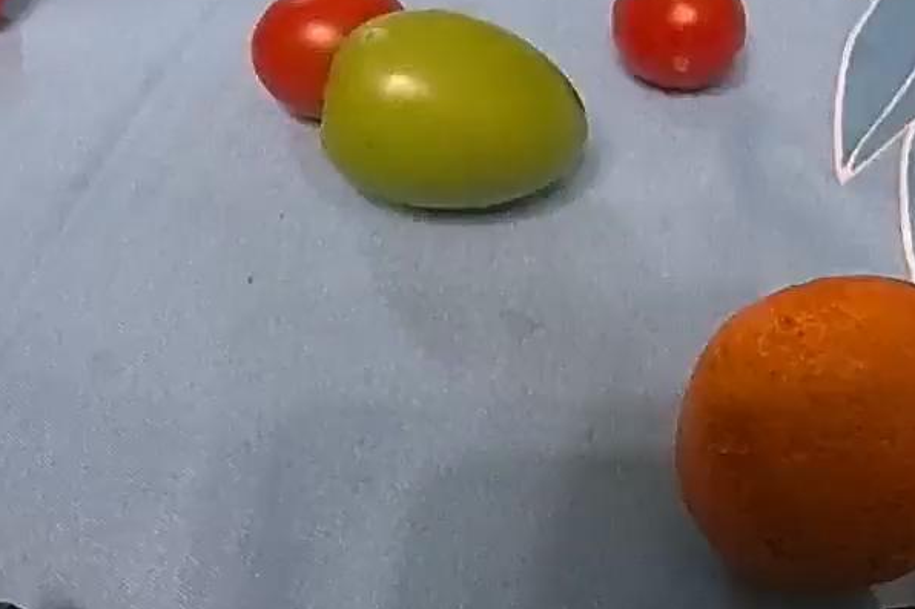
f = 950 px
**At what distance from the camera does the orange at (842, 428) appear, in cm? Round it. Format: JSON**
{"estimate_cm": 9}

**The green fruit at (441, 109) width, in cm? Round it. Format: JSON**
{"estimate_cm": 4}

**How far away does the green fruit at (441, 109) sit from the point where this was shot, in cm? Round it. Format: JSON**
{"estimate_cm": 14}

